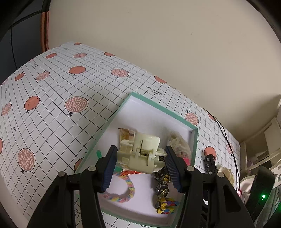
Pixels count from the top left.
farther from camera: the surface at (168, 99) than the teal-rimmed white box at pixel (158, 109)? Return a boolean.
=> true
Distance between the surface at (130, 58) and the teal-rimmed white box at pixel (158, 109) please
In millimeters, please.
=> 310 mm
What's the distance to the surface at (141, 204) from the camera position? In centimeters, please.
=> 17.0 cm
